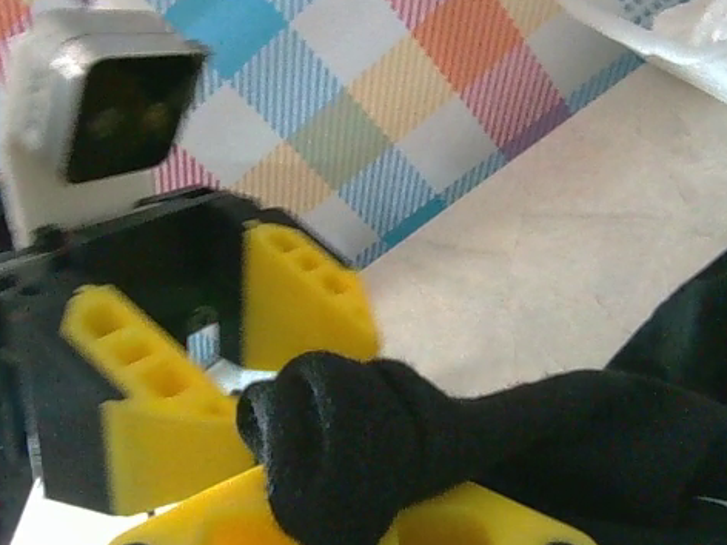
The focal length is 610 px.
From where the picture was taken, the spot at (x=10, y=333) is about 16.5 cm away.
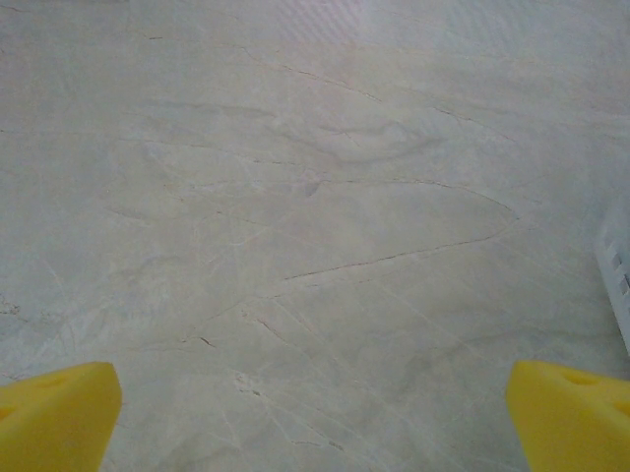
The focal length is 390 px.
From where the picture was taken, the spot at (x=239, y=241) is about 17.2 cm away.
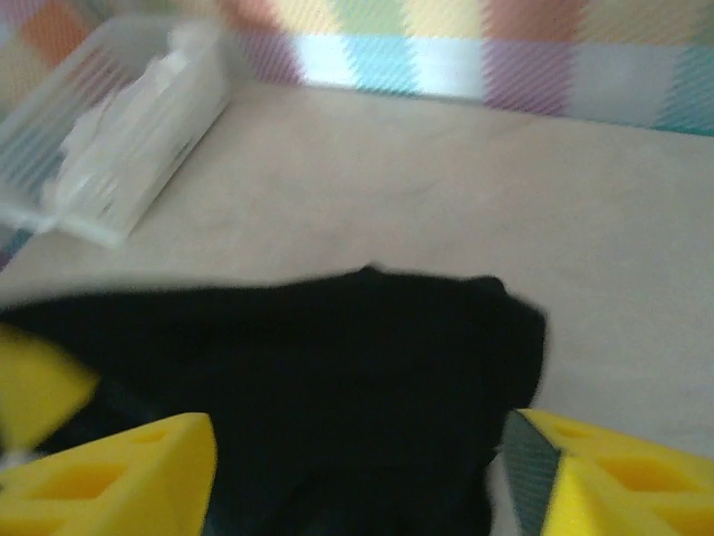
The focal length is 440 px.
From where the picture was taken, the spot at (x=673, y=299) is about 35.1 cm away.
